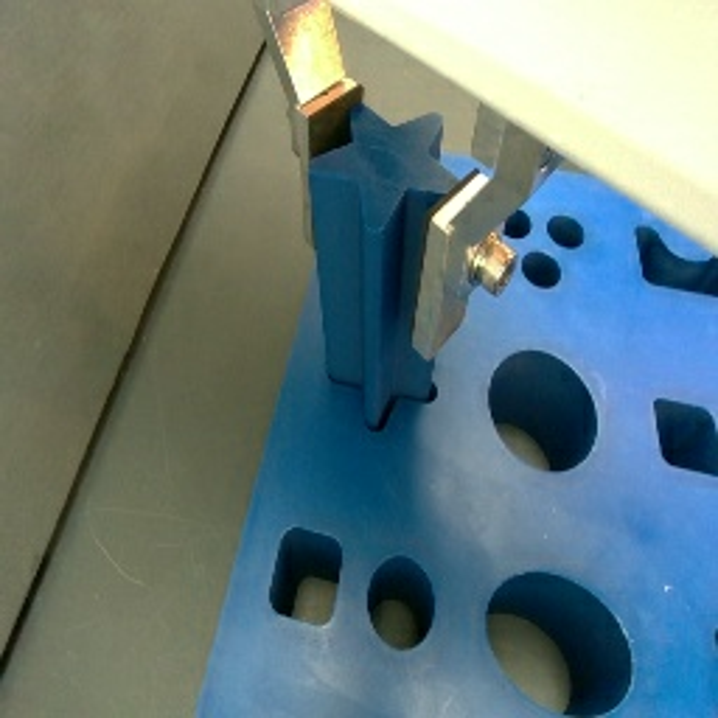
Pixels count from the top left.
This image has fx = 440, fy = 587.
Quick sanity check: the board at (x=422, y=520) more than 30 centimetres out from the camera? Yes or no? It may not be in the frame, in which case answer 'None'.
No.
